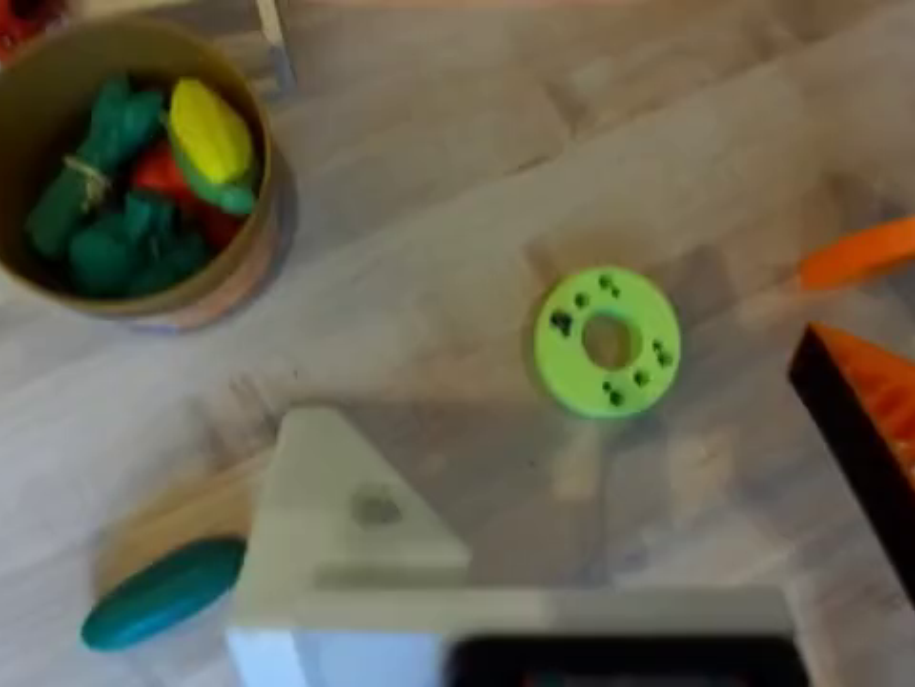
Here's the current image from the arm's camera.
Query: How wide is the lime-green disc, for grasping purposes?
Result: roughly 0.088 m
